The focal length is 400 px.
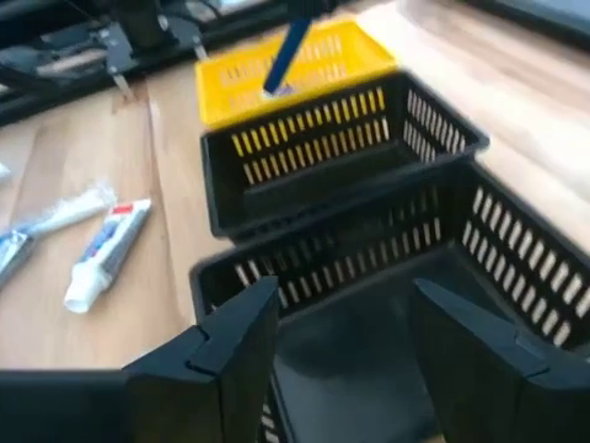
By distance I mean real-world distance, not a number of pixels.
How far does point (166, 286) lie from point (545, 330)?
0.217 meters

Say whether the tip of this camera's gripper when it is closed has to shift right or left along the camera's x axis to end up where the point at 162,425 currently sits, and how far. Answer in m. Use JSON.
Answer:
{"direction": "left", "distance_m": 0.030}

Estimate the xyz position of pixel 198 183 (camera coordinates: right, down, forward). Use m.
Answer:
(-0.079, -0.031, 0.336)

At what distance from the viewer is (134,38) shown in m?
0.508

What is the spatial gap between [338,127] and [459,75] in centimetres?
14.9

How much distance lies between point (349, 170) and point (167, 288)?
15.3 centimetres

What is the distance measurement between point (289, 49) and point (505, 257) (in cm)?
18.6

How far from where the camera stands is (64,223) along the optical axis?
0.337 m

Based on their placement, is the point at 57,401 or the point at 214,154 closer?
the point at 57,401

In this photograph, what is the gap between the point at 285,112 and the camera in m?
0.285

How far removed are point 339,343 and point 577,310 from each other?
10.7 cm

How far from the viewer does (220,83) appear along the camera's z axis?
1.213ft

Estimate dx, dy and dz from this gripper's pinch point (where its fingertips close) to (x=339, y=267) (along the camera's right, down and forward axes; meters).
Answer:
(0.009, 0.006, 0.106)

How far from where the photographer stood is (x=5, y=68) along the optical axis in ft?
1.587

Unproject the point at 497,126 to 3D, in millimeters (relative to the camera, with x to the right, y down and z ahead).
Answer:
(156, -73, 300)

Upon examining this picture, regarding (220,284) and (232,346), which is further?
(220,284)

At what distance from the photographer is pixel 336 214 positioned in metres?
0.198

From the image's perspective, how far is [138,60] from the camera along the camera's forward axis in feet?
1.661

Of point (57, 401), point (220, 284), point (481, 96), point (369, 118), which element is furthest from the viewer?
point (481, 96)

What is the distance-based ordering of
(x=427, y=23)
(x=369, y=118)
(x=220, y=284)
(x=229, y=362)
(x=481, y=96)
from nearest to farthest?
(x=229, y=362)
(x=220, y=284)
(x=369, y=118)
(x=481, y=96)
(x=427, y=23)

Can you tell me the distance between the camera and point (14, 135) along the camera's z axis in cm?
48.6

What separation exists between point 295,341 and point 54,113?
1.521 ft

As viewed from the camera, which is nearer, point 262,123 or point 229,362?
point 229,362

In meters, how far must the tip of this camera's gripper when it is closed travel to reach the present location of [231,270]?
0.103

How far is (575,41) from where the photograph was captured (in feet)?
1.119

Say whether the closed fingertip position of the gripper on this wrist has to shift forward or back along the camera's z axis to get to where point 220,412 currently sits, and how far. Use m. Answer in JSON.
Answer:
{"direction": "back", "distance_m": 0.047}

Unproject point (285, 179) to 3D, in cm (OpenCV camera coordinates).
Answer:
(-0.7, -3.2, 30.8)
